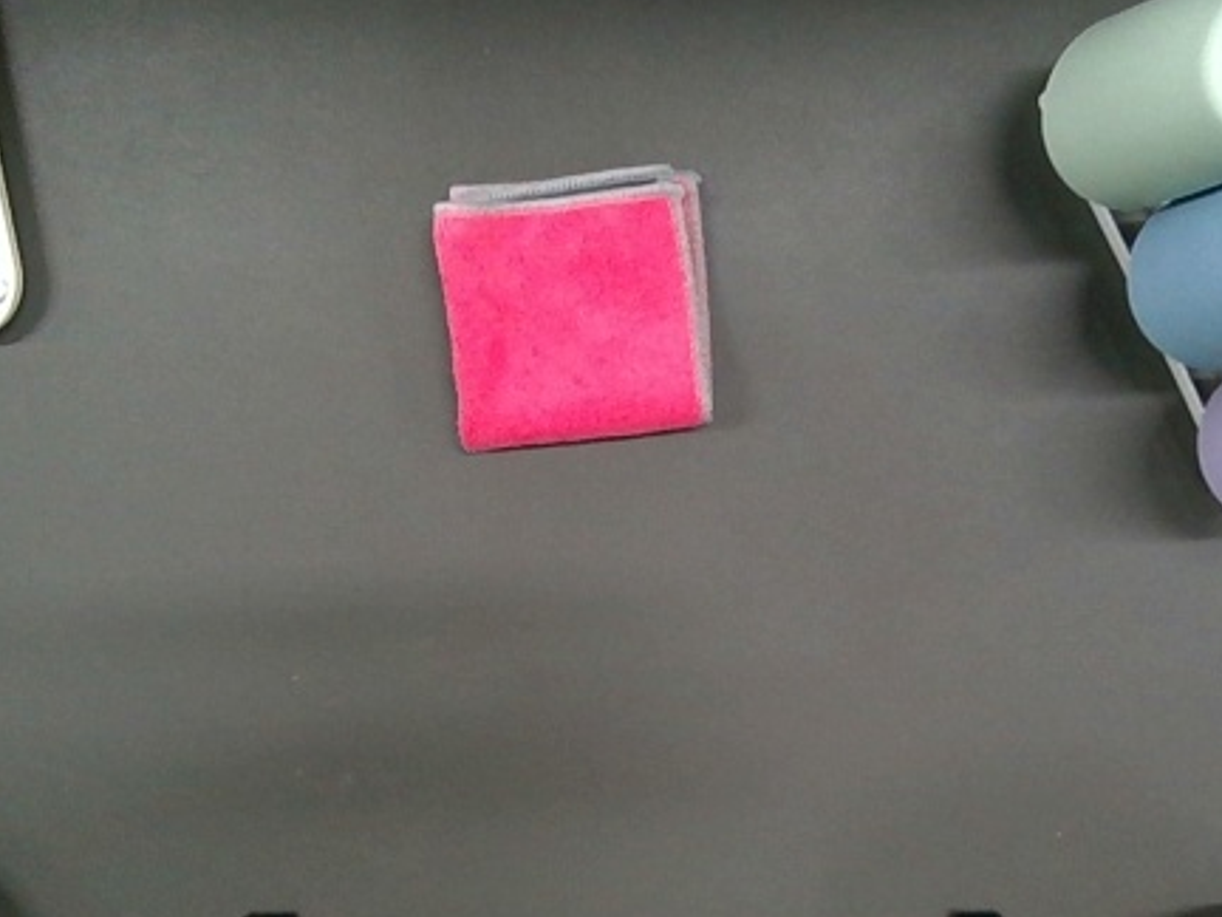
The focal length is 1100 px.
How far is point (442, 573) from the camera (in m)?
0.555
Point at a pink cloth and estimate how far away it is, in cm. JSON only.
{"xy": [575, 315], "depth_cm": 50.2}
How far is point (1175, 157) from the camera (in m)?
0.387
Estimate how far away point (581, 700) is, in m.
0.569
